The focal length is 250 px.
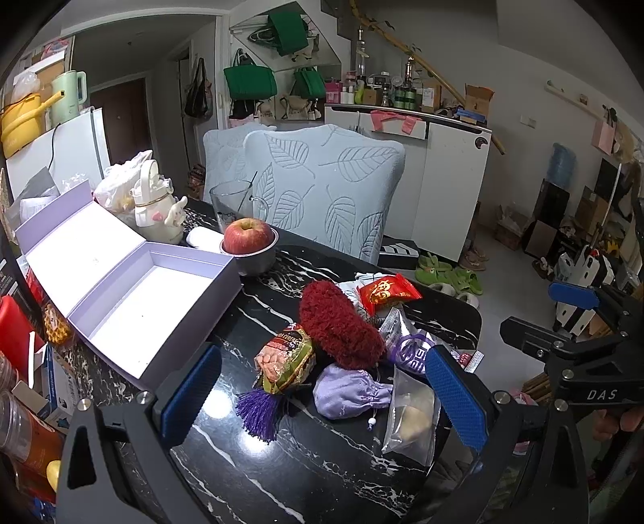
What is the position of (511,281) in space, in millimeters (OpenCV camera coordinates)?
(1479, 68, 1503)

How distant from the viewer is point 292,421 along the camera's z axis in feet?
0.709

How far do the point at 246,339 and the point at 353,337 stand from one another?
0.484ft

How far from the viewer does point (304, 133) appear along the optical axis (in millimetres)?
587

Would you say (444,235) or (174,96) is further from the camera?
(174,96)

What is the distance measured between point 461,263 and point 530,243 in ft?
3.548

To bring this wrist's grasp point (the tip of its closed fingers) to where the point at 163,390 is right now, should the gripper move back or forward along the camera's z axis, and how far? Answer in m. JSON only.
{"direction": "back", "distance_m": 0.064}

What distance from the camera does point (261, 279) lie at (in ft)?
1.283

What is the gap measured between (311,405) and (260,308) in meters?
0.160

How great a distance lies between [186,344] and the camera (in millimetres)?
254

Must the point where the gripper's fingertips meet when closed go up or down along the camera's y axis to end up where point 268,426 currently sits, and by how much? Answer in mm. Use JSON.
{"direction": "down", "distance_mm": 115}

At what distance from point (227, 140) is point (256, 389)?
0.994 meters

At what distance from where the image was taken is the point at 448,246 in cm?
155.2

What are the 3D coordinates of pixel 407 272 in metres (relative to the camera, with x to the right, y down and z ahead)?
(0.569, -0.001, 1.565)

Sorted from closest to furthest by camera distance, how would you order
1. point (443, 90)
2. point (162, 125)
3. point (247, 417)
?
point (247, 417), point (443, 90), point (162, 125)

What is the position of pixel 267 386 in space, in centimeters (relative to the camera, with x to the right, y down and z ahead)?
(-5.0, 10.6, 21.1)

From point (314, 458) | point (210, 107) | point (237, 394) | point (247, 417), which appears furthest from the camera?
point (210, 107)

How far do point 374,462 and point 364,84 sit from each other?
6.411ft

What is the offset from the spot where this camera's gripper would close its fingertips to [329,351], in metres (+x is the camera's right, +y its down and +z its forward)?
(0.009, 0.041, 0.101)

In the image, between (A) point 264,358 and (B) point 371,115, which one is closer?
(A) point 264,358

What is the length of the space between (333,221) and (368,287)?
0.309m

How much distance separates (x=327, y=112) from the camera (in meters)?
1.542

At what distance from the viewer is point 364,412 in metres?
0.223

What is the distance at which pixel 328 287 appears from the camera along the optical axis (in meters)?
0.263

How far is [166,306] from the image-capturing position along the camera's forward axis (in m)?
0.332

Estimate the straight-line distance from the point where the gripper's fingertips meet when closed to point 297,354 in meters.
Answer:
0.109

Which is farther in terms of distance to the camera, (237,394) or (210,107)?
(210,107)
